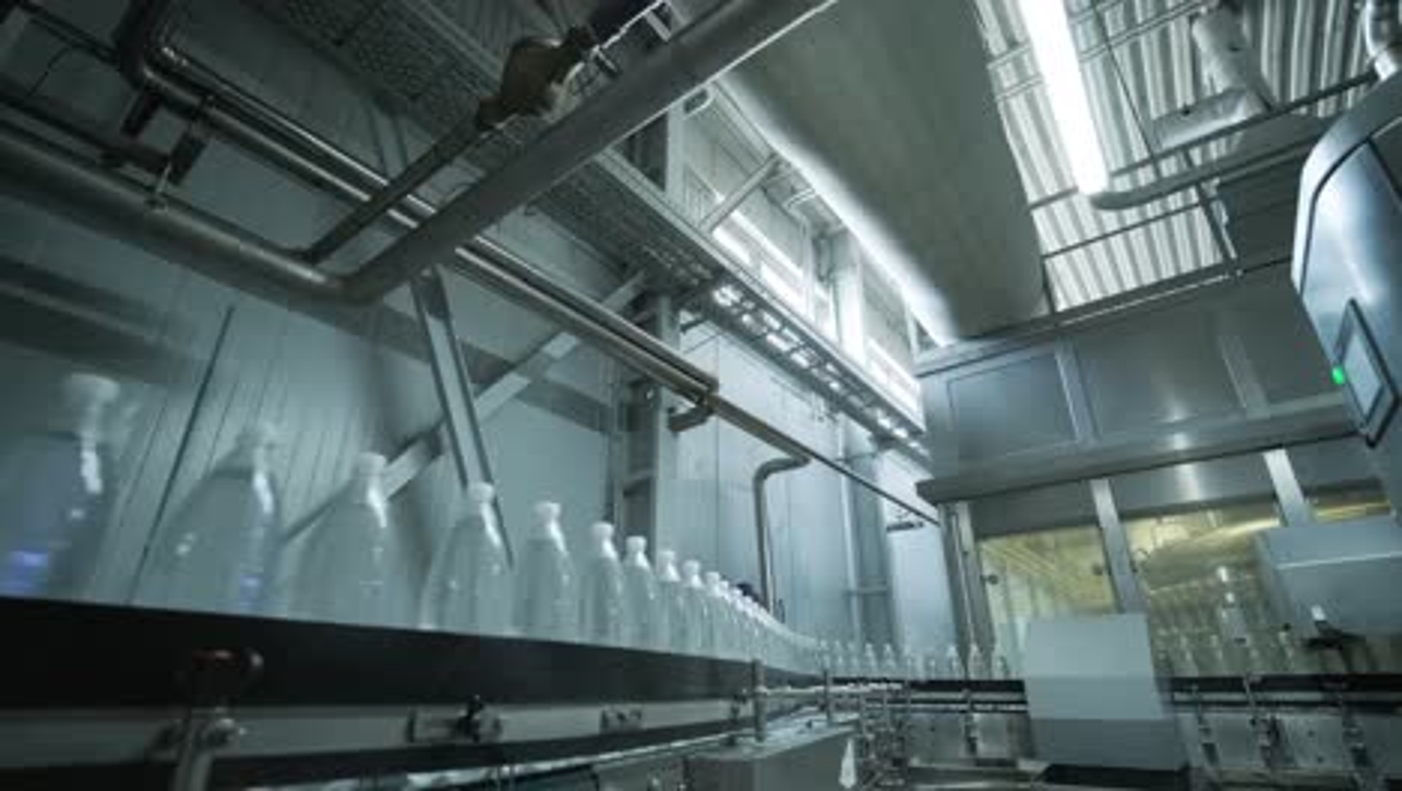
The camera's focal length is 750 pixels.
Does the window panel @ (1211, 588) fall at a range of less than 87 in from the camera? No.
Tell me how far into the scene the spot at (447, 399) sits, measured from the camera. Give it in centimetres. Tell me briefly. From the lens, the spot at (447, 399) is about 308.4 cm away.
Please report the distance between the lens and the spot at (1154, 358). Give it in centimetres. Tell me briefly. The estimated depth of the spot at (1154, 358) from the camera is 450.5 cm.
